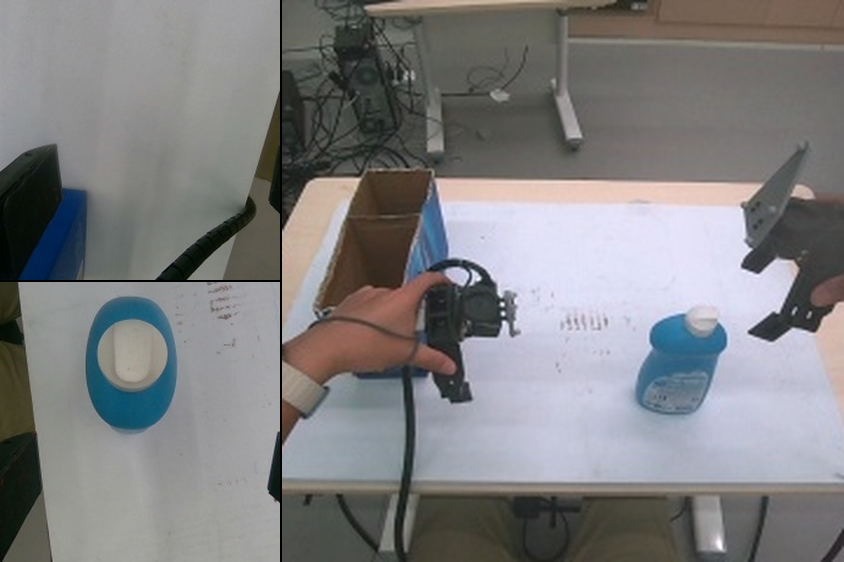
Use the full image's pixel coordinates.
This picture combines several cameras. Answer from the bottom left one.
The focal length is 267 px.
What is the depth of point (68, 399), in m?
0.314
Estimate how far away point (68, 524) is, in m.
0.312
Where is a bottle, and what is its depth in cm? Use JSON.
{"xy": [130, 362], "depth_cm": 11.4}
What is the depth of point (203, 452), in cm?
31.4
